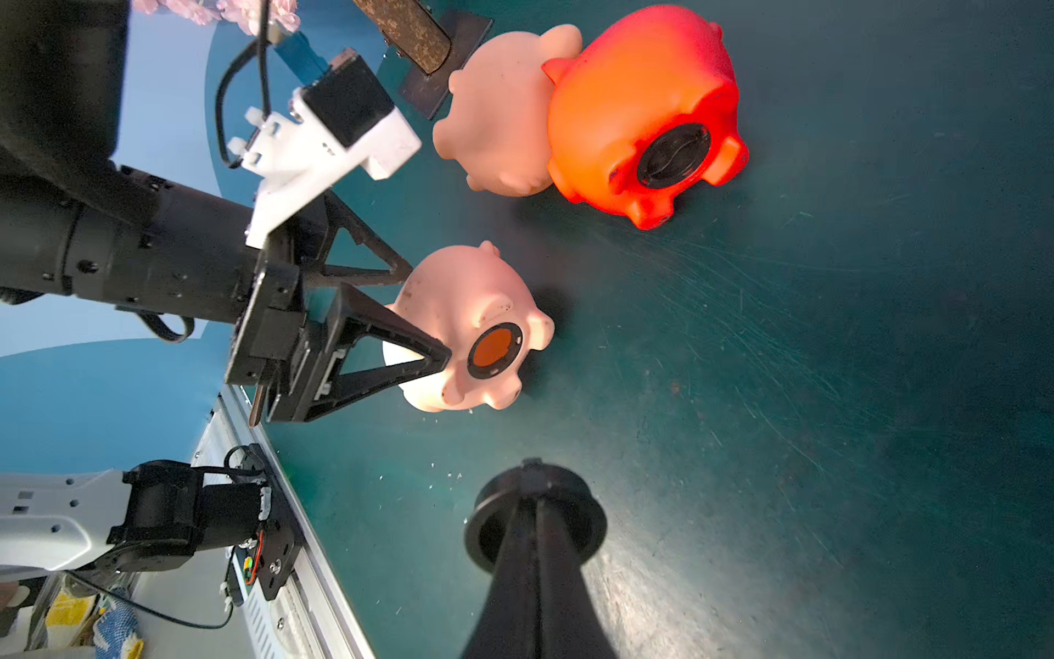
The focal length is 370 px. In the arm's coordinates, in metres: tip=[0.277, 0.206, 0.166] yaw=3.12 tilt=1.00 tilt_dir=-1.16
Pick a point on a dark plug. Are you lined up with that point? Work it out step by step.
Dark plug: at (489, 531)
Going straight down, the gripper lands at: (675, 503)
Offset right in the image: about -0.011 m
Offset up in the image: about -0.001 m
Image right, in the arm's axes = (cos(yaw), sin(yaw)) = (cos(3.12), sin(3.12)) = (-1.000, 0.022)
Image up, in the arm's axes = (-sin(yaw), cos(yaw)) = (-0.022, -1.000)
Move = offset right * image right + offset up * image up = -0.011 * (-1.000, 0.022) + (-0.001) * (-0.022, -1.000) = (0.011, 0.001) m
New position = tip + move = (0.277, 0.206) + (0.011, 0.001) = (0.288, 0.207) m
Length of the move = sqrt(0.011^2 + 0.001^2) = 0.011 m
Lined up (within 0.02 m)? 0.011 < 0.02, so yes
